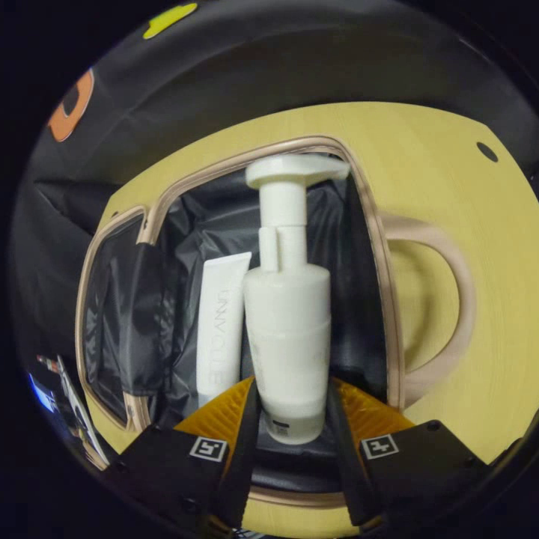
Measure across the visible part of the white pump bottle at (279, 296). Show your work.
Actual size ≈ 3.8 cm
Endpoints: (243, 293), (330, 302)
Size in the image = √((330 − 243)² + (302 − 293)²) = 87 px
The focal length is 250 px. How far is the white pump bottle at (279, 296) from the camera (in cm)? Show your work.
Distance = focal length × actual size ÷ size in the image = 250 × 3.8 ÷ 87 = 10.9 cm
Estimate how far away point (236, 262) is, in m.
0.23
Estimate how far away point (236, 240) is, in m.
0.24
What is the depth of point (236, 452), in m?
0.07
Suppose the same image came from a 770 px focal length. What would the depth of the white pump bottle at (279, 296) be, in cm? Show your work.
Distance = focal length × actual size ÷ size in the image = 770 × 3.8 ÷ 87 = 33.6 cm
